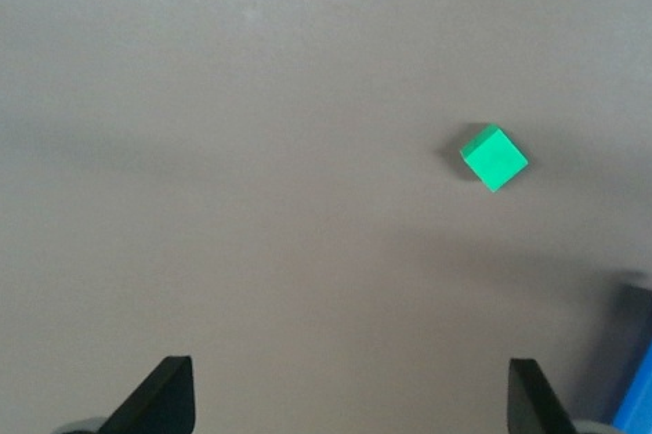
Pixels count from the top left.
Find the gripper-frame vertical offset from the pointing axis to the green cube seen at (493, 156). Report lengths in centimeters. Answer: up: 6.6 cm
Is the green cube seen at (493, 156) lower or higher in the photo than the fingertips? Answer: higher
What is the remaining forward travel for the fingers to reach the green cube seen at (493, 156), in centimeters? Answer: 23.5 cm
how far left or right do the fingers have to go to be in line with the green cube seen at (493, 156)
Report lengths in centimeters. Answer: right: 8.9 cm
